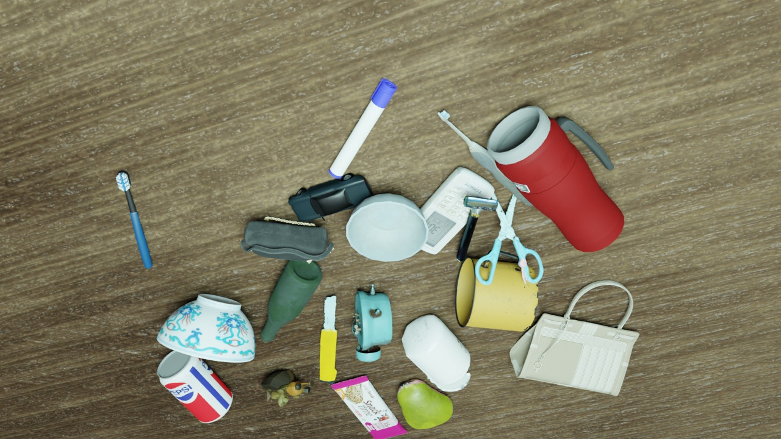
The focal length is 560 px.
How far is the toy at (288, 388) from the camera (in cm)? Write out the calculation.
Edge pixels: (261, 385), (312, 382)
Real size across the view ~ 8.7 cm
Size in the image = sqrt((312 - 261)**2 + (385 - 382)**2) = 51 px
Depth = focal length * real size / size in the image = 560 * 8.7 / 51 = 95.5 cm
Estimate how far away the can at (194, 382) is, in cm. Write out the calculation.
Edge pixels: (165, 356), (224, 415)
Real size across the view ~ 14.3 cm
Size in the image = sqrt((224 - 165)**2 + (415 - 356)**2) = 83 px
Depth = focal length * real size / size in the image = 560 * 14.3 / 83 = 96.5 cm
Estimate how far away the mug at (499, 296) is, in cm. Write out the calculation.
Edge pixels: (455, 295), (538, 295)
Real size across the view ~ 11.7 cm
Size in the image = 538 - 455 = 83 px
Depth = focal length * real size / size in the image = 560 * 11.7 / 83 = 78.9 cm
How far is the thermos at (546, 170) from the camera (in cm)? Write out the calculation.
Edge pixels: (505, 117), (621, 232)
Real size across the view ~ 20.1 cm
Size in the image = sqrt((621 - 505)**2 + (232 - 117)**2) = 163 px
Depth = focal length * real size / size in the image = 560 * 20.1 / 163 = 69.1 cm
